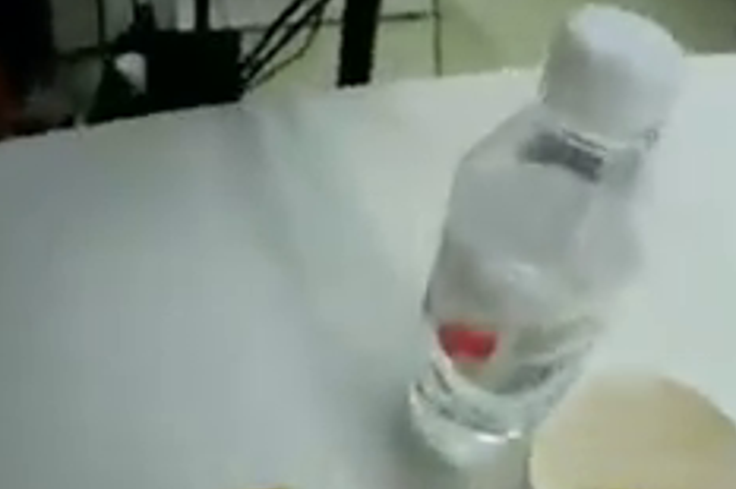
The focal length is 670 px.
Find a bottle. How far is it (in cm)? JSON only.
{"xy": [535, 250], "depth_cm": 17.3}
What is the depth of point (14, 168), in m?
0.32
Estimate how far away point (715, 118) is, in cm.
49.1
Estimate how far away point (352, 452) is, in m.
0.25
